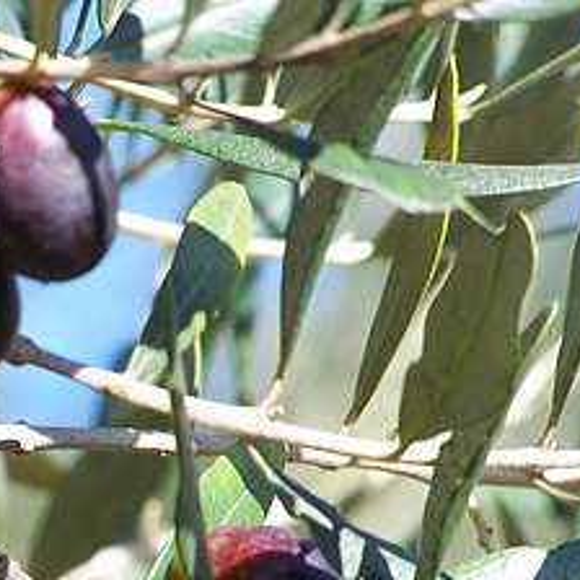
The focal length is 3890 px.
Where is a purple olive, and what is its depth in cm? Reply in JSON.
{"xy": [42, 179], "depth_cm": 43.1}
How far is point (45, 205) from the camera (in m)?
0.431
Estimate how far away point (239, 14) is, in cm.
46.1
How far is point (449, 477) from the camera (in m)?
0.503
